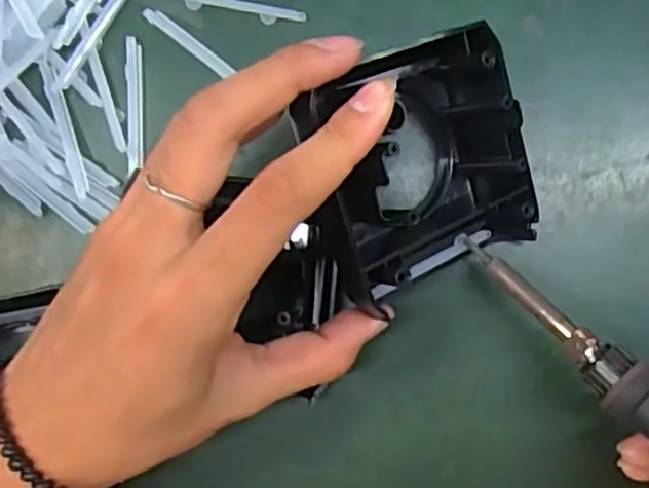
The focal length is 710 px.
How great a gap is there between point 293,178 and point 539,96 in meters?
0.150

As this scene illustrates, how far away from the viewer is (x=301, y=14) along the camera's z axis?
0.312 meters

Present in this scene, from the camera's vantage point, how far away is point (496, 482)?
0.999 ft

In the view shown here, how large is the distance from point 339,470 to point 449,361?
6.8cm

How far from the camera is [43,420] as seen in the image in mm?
233

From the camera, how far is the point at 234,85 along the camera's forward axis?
21.2 cm

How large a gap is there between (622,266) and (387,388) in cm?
11.5

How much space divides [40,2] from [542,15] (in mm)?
218

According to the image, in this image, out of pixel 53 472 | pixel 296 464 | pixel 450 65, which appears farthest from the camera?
pixel 296 464

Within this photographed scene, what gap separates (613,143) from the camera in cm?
29.9

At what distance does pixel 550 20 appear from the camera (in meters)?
0.303

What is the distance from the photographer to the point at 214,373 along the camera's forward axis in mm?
230

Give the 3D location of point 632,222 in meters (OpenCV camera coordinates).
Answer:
(0.133, -0.009, 0.298)

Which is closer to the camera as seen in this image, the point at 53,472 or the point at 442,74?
the point at 53,472

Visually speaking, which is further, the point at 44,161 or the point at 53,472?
the point at 44,161

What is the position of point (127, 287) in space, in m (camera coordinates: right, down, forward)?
(-0.058, 0.013, 0.212)

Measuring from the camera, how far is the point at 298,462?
0.311 meters

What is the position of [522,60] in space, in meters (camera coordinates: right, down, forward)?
(0.087, -0.080, 0.305)

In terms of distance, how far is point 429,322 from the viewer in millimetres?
310

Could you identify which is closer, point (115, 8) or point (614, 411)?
point (614, 411)

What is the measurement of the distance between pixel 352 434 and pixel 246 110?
0.161 metres

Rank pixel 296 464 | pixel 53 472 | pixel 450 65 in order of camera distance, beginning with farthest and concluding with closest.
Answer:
pixel 296 464
pixel 450 65
pixel 53 472

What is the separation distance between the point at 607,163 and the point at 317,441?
175mm
